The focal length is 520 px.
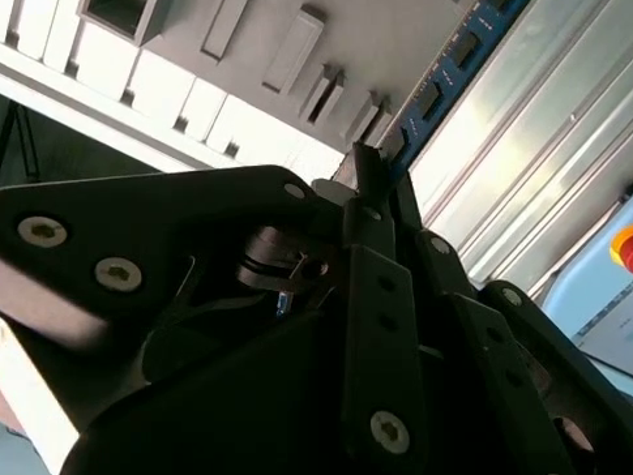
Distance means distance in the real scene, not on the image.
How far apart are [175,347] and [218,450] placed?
0.085ft

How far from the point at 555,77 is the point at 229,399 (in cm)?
34.3

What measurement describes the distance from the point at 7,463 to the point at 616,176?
6.753ft

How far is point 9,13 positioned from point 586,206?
42.8 cm

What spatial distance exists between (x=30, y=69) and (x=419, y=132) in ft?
1.035

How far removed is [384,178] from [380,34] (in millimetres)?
205

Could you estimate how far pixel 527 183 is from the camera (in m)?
0.381

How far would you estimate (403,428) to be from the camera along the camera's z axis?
0.231 feet

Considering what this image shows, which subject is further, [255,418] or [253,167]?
[253,167]

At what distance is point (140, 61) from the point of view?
1.137 ft

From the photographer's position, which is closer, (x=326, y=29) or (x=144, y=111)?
(x=326, y=29)

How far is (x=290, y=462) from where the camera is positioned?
6.5 centimetres

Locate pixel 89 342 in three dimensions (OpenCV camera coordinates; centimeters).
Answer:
(-3.1, 1.4, 7.2)

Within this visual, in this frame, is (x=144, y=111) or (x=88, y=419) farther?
(x=144, y=111)

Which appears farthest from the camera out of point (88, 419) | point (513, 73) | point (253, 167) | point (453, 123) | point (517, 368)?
point (453, 123)

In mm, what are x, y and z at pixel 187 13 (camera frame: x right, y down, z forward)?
(-81, -140, 320)

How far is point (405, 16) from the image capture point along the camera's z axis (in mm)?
313

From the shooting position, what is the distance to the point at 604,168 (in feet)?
1.215

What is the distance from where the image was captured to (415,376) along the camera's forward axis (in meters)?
0.080

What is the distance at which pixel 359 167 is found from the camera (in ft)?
0.489

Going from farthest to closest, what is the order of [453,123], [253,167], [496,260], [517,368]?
[496,260] → [453,123] → [253,167] → [517,368]

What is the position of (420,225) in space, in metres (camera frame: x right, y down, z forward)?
(0.029, -0.003, 0.141)

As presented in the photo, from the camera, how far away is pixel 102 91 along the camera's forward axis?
0.360m
